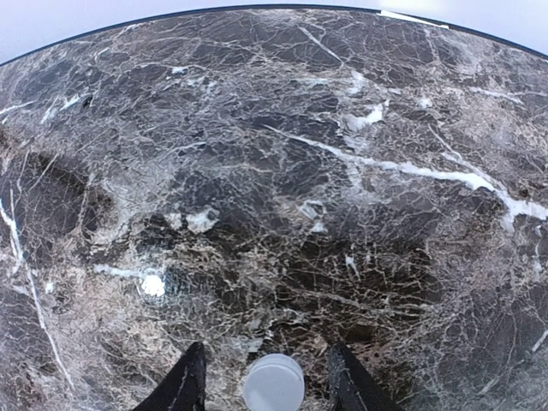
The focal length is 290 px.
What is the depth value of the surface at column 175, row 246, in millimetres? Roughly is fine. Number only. 140
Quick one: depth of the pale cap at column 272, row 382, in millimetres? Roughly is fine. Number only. 96
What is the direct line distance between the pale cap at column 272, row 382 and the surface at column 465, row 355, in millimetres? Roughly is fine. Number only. 93
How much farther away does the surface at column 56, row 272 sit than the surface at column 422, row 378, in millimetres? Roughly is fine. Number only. 38
